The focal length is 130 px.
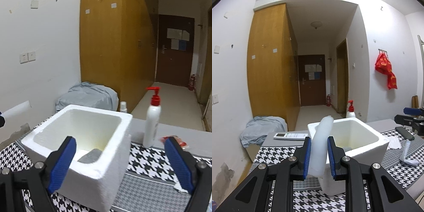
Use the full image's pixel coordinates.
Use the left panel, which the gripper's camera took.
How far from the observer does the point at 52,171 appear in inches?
2.83

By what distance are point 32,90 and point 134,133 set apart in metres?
1.092

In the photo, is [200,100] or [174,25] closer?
[200,100]

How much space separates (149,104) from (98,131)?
7.286 ft

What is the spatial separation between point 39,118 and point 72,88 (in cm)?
57.6

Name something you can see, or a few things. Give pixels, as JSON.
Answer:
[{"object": "foam box", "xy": [85, 149]}]

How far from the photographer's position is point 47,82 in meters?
1.281

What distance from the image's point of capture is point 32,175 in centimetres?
6.5

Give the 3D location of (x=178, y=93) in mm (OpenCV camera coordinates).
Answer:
(1771, -313, 2879)

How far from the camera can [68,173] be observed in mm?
169

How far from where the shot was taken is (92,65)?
1.582 meters

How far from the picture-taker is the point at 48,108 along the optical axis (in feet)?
4.475

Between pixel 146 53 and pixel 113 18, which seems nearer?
pixel 113 18

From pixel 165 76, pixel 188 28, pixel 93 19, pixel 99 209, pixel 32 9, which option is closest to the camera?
pixel 99 209

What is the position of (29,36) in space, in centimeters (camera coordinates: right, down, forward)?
(-72.2, -62.9, 94.0)

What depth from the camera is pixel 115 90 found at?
1.568 metres

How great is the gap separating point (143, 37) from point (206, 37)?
141.1 cm

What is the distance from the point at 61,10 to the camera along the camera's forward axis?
1.110 m
